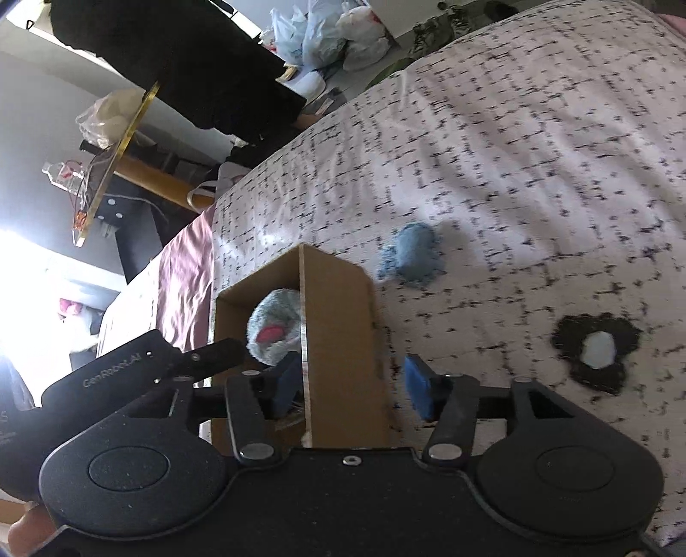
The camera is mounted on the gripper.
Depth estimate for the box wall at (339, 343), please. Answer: 9.6 in.
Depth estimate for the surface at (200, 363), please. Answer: 6.3 in.
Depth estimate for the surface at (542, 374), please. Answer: 8.1 in.
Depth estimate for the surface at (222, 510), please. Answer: 1.6 in.
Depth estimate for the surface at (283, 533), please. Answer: 1.5 in.
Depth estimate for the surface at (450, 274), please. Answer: 11.4 in.
